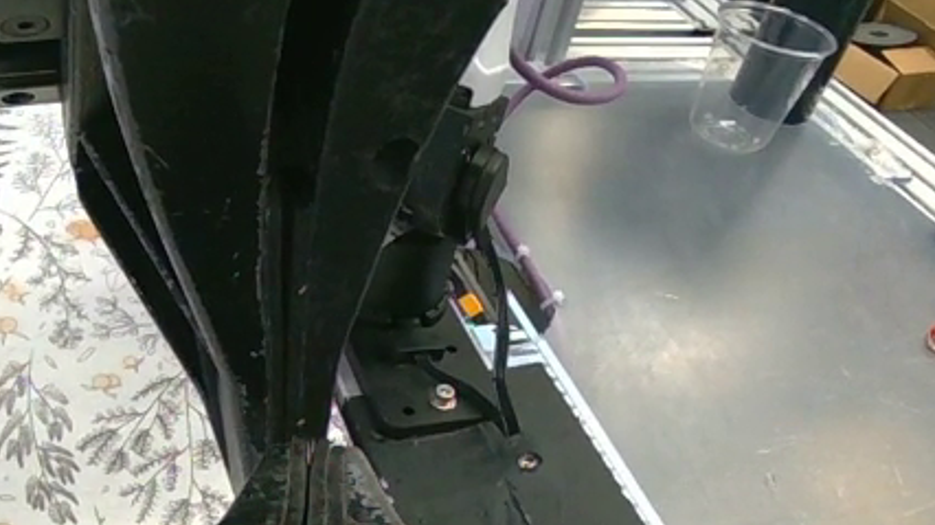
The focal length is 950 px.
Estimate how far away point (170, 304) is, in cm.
17.8
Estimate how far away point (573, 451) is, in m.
0.480
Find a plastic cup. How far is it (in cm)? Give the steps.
Location: (771, 47)
Endpoints: (712, 46), (794, 105)
Span in pixels = sqrt((794 - 712)**2 + (105 - 46)**2) = 101 px
Actual span ~ 7.6 cm
Distance from the camera = focal length * actual span / span in pixels = 950 * 7.6 / 101 = 71.5 cm
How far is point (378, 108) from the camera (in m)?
0.121
